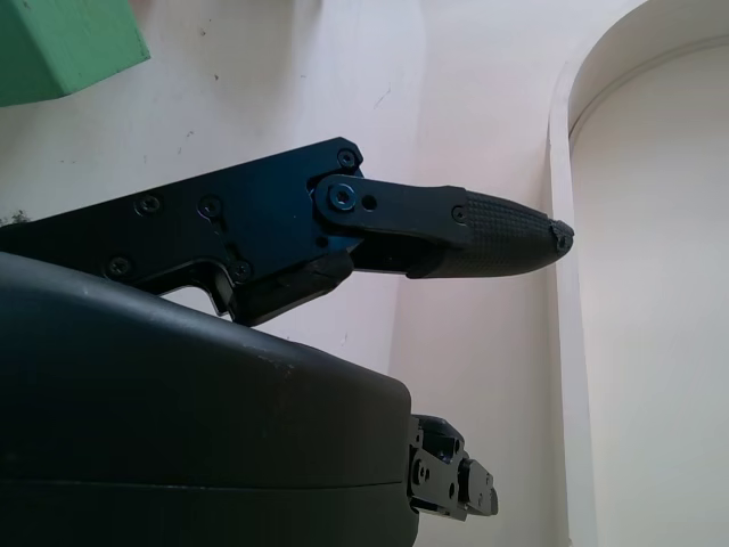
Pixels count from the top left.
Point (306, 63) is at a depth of 39.9 cm.
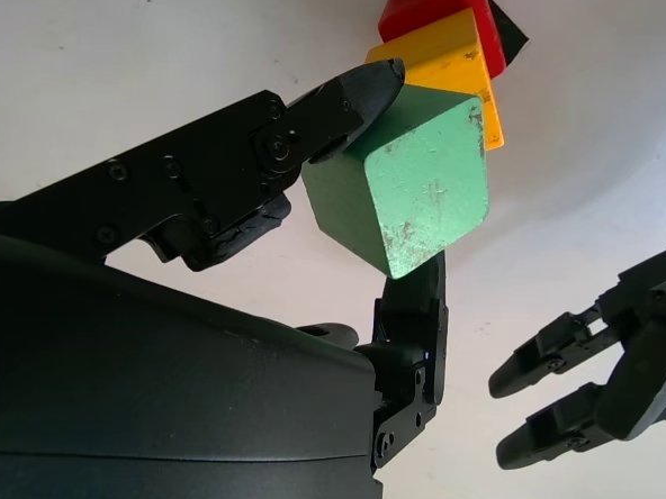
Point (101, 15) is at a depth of 28.0 cm.
